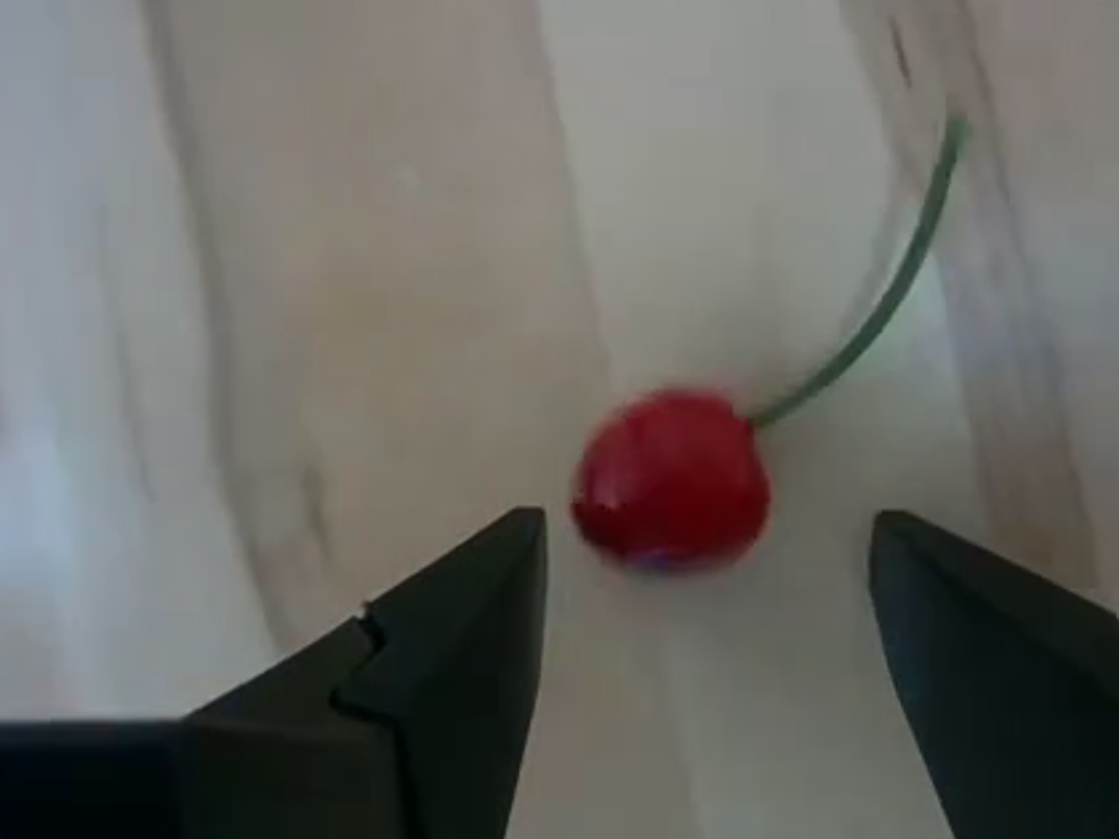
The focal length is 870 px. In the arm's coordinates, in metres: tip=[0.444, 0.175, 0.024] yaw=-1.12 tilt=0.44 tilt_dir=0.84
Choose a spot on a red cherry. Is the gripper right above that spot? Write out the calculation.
Red cherry: pixel (678, 478)
Spot straight below the gripper: (712, 545)
Offset right in the image ≈ -0.003 m
Offset up in the image ≈ 0.009 m
Image right, in the arm's axes = (cos(yaw), sin(yaw)) = (cos(-1.12), sin(-1.12)) = (0.436, -0.900)
Image up, in the arm's axes = (-sin(yaw), cos(yaw)) = (0.900, 0.436)
Move = offset right × image right + offset up × image up = -0.003 × (0.436, -0.900) + 0.009 × (0.900, 0.436) = (0.007, 0.007) m
Goal = tip + move = (0.444, 0.175) + (0.007, 0.007) = (0.451, 0.182) m
Distance to move = √(0.007² + 0.007²) = 0.010 m
Lined up (within 0.02 m)? 0.010 < 0.02, so yes
